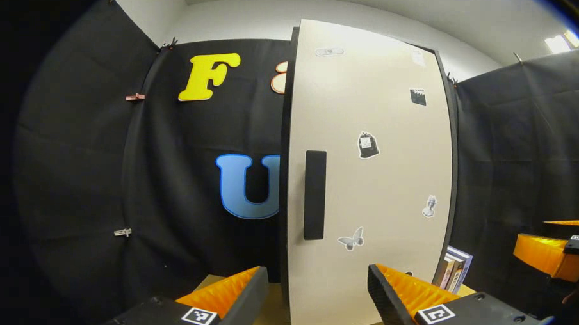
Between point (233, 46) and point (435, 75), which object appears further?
point (233, 46)

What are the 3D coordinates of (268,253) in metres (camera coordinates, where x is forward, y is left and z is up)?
(0.832, 0.103, -0.456)

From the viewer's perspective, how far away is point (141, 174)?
2.634 feet

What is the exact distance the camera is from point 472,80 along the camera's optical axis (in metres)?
0.829

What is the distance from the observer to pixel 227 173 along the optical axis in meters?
0.853

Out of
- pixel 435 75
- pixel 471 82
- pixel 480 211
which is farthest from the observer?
pixel 471 82

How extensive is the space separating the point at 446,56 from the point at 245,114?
1414 millimetres

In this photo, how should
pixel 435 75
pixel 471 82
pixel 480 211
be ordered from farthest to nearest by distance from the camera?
1. pixel 471 82
2. pixel 480 211
3. pixel 435 75

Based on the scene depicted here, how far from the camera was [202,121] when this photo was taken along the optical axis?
868mm

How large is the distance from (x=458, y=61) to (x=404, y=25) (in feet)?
1.642

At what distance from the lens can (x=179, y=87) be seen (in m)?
0.870

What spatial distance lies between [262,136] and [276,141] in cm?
6.6

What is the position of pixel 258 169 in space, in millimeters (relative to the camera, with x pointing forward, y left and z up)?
(862, 132, -32)

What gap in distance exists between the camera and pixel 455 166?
1.139 feet

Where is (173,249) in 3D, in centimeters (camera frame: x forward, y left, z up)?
(80.3, 58.6, -46.8)

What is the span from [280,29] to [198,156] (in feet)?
3.078

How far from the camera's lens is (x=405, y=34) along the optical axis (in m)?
0.937

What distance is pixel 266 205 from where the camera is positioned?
848mm

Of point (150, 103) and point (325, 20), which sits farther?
point (325, 20)

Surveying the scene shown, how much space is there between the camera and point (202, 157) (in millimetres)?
856

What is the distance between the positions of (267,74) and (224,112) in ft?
0.977

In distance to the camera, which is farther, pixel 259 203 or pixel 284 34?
pixel 284 34

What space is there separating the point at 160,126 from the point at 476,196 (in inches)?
66.63
